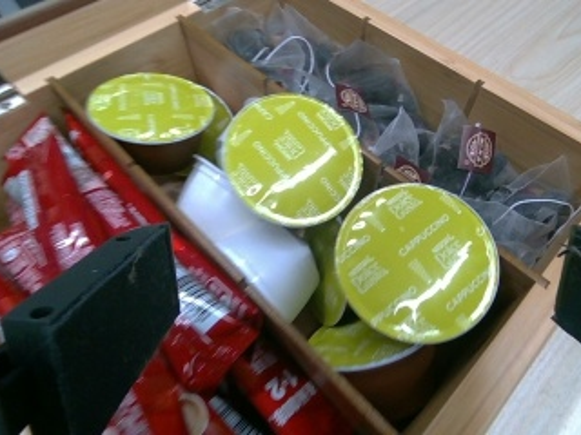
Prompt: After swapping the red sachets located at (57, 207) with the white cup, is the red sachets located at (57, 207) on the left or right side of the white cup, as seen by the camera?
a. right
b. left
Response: a

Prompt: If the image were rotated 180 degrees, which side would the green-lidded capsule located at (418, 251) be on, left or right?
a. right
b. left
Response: b

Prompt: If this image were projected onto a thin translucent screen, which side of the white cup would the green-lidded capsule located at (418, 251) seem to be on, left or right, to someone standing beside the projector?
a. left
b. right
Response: b

